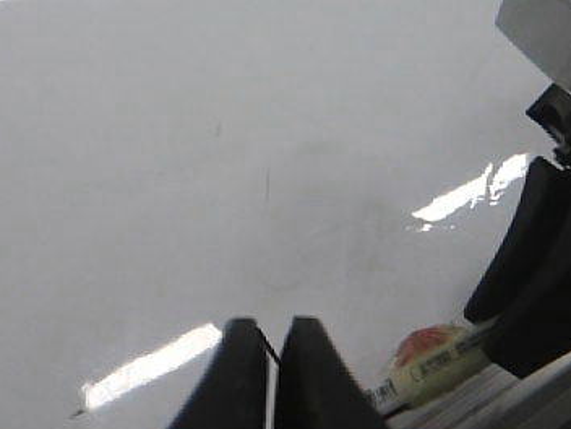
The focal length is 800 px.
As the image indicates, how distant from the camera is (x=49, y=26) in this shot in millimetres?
355

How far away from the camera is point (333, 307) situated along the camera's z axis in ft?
1.23

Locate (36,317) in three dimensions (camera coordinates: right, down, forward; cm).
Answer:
(-9.9, 4.0, 32.1)

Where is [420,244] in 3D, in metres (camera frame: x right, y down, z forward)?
(0.067, 0.015, 0.402)

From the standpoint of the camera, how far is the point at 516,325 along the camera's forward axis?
0.30 metres

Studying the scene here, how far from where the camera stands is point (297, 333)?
0.11 meters

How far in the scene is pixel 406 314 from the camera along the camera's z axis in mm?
388

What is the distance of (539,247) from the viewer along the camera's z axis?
1.011ft

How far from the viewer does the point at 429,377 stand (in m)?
0.32

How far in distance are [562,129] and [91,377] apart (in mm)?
210

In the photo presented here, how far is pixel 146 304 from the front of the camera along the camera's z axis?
0.34 metres

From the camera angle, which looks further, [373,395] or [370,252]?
[370,252]

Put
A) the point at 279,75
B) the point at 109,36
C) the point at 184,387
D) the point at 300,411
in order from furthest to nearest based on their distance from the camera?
the point at 279,75 > the point at 109,36 > the point at 184,387 > the point at 300,411

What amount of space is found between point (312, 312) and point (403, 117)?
0.12 meters

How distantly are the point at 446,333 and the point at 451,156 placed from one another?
126mm

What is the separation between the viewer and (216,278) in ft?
1.17

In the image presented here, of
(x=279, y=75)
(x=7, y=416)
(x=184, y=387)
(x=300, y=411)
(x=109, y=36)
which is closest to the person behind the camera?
(x=300, y=411)

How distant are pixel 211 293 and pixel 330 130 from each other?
0.10 m

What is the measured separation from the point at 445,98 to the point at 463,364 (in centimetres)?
17.0

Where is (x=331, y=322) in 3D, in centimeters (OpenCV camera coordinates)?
(2.1, 4.9, 37.2)

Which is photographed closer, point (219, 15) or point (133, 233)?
point (133, 233)

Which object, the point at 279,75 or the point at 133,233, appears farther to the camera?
the point at 279,75
